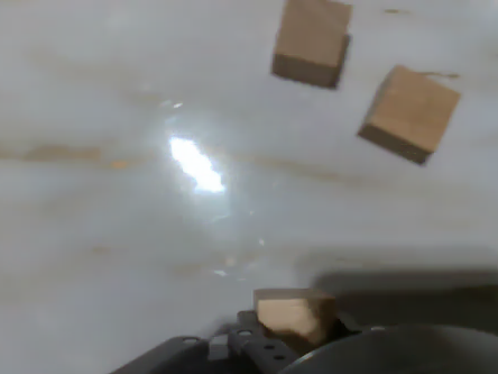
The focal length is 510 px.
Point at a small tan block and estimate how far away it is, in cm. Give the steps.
Position in the image: (408, 117)
Endpoints: (393, 151), (426, 77)
Size in pixels = √((426 − 393)² + (151 − 77)²) = 81 px
True size ≈ 3.5 cm
Distance = focal length × true size / size in pixels = 510 × 3.5 / 81 = 22.0 cm
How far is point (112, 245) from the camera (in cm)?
26.0
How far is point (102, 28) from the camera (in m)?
0.265
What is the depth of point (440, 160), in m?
0.246
